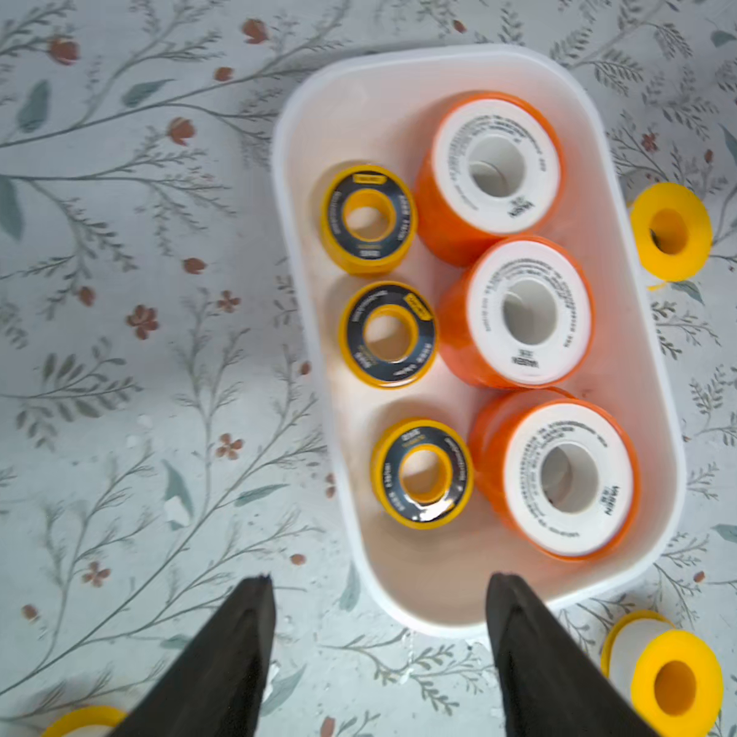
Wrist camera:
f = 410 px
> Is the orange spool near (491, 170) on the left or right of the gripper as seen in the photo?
right
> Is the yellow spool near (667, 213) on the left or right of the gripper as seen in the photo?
right
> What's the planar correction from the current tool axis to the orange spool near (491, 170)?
5.4 cm to the right, then 7.5 cm up
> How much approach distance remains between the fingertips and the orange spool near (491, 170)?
18.1 cm
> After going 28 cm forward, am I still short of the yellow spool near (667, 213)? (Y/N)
N
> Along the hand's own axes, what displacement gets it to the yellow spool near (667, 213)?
17.3 cm to the right, then 5.1 cm up, then 20.7 cm forward
